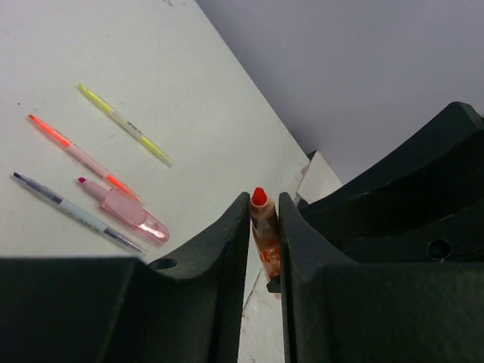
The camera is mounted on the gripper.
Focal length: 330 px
| object length the pink marker near (x=116, y=204) | 4.5 inches |
| breadth of the pink marker near (x=116, y=204) | 1.0 inches |
| the orange marker near (x=69, y=146) depth value | 13.5 inches |
| Euclidean distance the pink marker near (x=116, y=204) to the yellow pen near (x=132, y=129) | 4.2 inches |
| closest to lens, the pink marker near (x=116, y=204) or the yellow pen near (x=132, y=129) | the pink marker |
